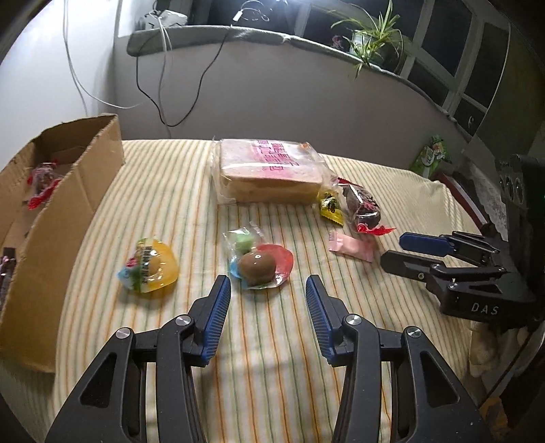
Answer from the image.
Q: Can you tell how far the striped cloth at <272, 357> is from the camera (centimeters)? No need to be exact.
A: It's roughly 11 cm from the lens.
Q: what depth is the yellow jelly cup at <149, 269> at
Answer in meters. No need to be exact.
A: Depth: 0.12 m.
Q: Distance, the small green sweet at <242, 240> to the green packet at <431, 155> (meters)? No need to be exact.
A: Just about 0.95 m.
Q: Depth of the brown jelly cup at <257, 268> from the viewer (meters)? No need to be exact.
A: The depth is 0.15 m.
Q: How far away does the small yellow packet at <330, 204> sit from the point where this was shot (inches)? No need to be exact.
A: I'd estimate 8 in.
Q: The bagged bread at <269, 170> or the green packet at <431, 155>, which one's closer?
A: The bagged bread sits closer.
